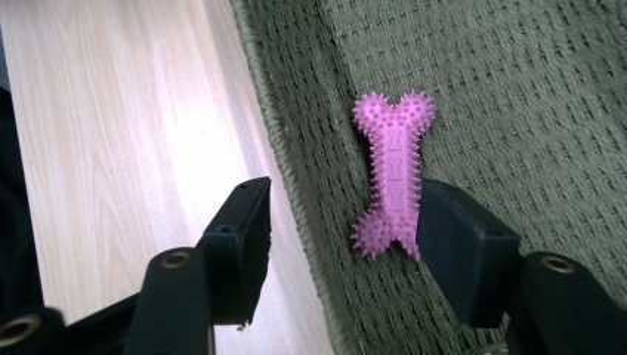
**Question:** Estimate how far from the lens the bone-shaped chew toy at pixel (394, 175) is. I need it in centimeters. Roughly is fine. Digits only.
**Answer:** 22

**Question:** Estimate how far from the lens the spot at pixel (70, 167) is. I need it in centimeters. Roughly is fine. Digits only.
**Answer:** 29

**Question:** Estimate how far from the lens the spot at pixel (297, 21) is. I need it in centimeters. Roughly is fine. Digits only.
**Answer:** 28

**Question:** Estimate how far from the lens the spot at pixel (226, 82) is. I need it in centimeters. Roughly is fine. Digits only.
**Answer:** 28

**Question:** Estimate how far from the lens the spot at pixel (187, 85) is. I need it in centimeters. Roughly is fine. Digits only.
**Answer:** 29

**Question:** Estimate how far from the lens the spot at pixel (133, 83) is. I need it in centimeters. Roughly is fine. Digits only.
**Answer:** 29

